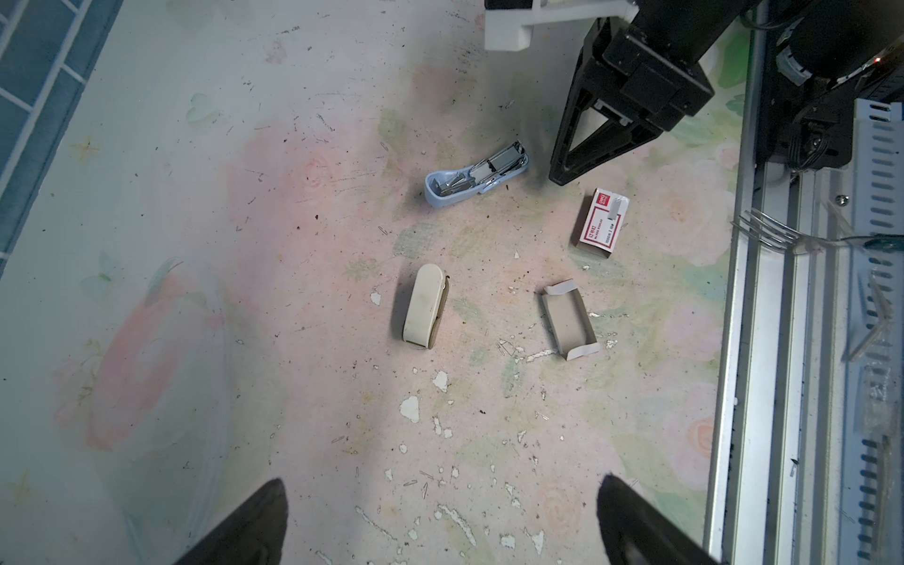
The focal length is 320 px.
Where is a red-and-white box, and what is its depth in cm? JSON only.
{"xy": [604, 222], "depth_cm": 28.2}
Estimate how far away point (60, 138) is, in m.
0.36
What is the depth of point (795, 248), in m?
0.28
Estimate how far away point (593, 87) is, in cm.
19.3
